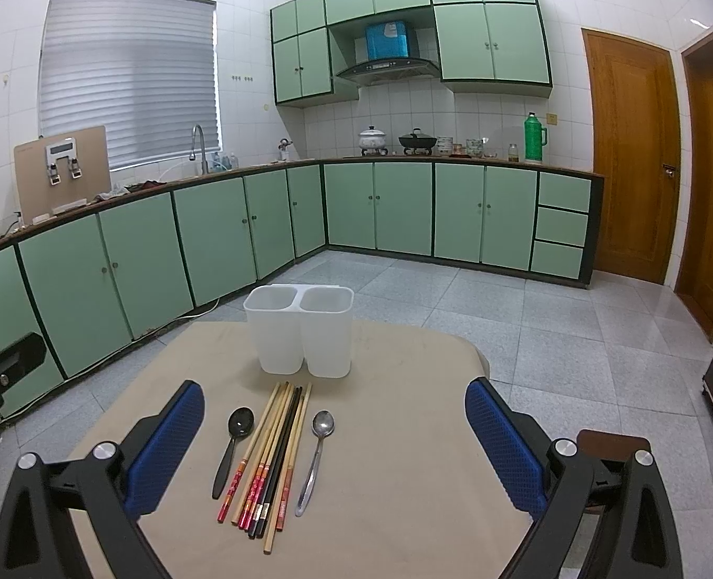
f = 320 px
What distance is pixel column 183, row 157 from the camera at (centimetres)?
I'd estimate 193.1 centimetres.

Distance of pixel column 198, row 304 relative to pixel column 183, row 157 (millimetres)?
It's about 1109 millimetres.

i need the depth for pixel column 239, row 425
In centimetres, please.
Roughly 36.4 centimetres from the viewpoint.

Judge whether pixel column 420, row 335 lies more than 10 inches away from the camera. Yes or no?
Yes

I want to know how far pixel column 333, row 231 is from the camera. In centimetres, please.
The camera is 273.4 centimetres from pixel column 333, row 231.

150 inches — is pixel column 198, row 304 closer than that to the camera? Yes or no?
Yes

